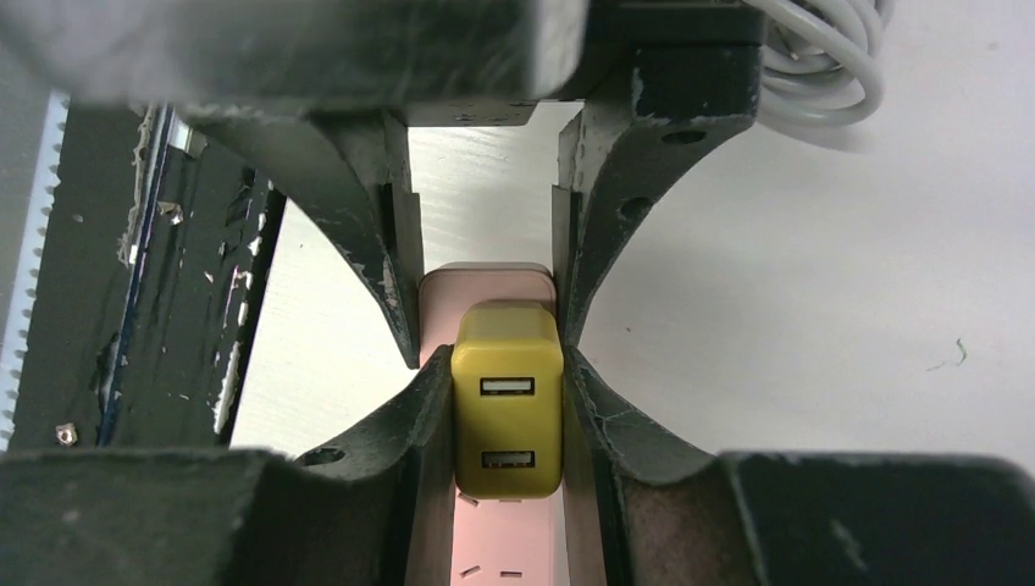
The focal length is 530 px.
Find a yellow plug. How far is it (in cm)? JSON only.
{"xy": [508, 359], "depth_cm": 11.9}
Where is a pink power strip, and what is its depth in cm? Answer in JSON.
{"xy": [508, 531], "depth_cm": 15.2}
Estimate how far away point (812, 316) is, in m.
0.225
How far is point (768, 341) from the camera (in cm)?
22.8
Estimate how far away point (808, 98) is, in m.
0.212
